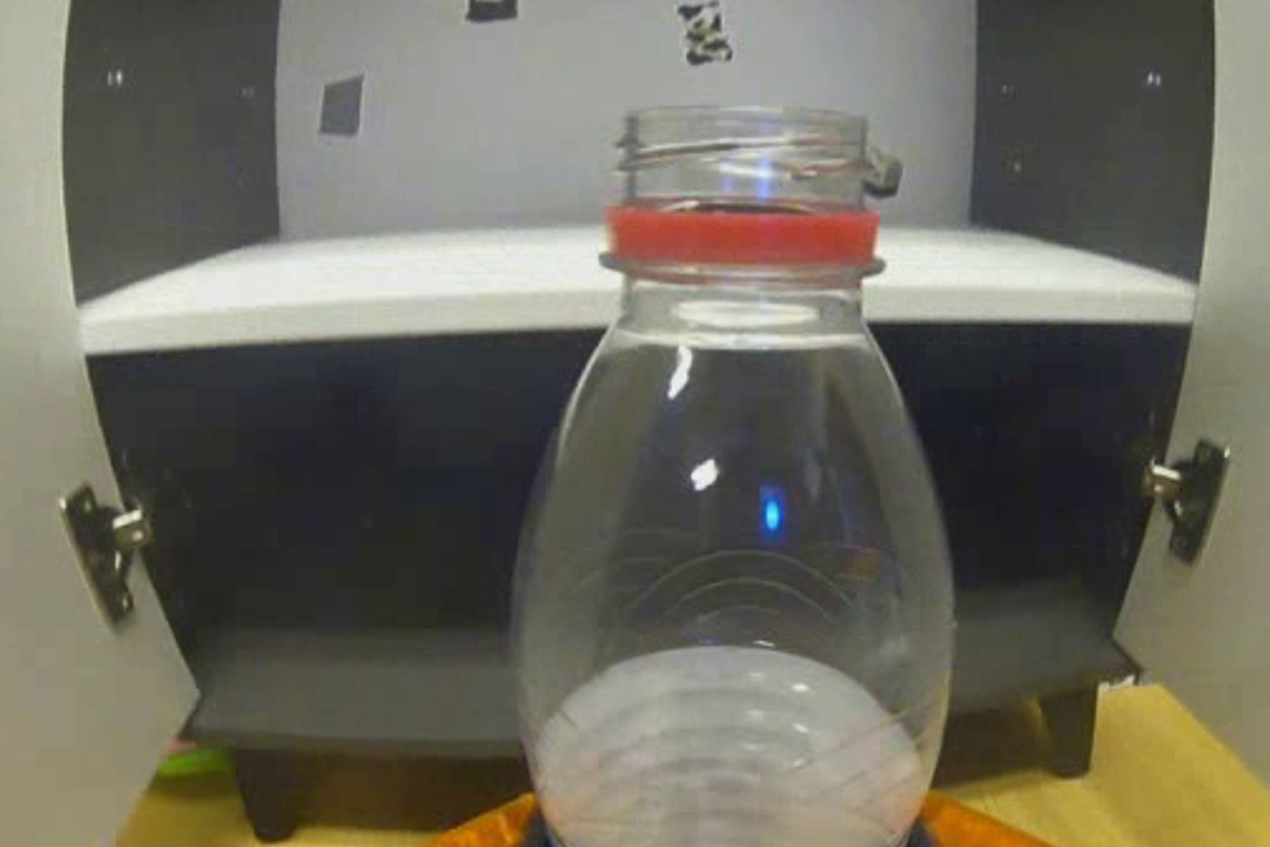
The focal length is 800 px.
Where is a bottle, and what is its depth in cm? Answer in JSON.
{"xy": [735, 574], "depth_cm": 8.3}
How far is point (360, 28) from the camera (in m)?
0.43
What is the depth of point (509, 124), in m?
0.47
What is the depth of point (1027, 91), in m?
0.43
